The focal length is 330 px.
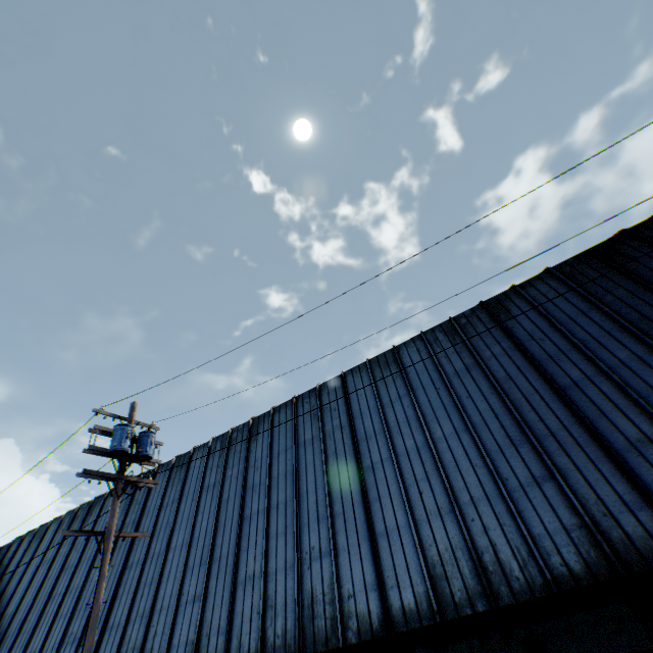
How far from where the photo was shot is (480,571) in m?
8.45

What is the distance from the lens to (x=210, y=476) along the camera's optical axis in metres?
16.6

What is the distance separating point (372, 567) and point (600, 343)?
1014 centimetres

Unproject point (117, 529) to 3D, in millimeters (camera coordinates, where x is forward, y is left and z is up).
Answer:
(17891, 11433, -11098)

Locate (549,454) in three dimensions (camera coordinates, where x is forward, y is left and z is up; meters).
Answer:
(9.39, -6.41, -3.68)

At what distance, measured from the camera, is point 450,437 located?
11266 millimetres

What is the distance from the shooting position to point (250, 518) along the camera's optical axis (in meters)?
13.6

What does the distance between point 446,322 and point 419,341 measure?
143cm

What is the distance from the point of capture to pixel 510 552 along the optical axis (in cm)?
846

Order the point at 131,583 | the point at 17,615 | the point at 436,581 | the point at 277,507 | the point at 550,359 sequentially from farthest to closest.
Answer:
the point at 17,615, the point at 131,583, the point at 277,507, the point at 550,359, the point at 436,581

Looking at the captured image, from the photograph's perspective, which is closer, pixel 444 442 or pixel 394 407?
pixel 444 442

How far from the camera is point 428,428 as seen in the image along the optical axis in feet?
39.1

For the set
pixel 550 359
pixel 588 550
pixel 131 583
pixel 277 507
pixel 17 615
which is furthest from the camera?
pixel 17 615

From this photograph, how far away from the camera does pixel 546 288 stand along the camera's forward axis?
13.1 metres

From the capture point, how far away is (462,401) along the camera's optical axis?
11.9 meters

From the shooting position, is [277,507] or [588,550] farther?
[277,507]

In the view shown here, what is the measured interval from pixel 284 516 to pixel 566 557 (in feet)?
29.9

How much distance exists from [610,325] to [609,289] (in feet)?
5.58

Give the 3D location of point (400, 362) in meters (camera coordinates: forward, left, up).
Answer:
(14.53, -3.29, -1.61)

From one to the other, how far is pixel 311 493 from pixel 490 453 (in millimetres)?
6752

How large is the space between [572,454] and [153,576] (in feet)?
56.1

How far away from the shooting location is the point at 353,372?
15.9 metres

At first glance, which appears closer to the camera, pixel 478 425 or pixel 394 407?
pixel 478 425
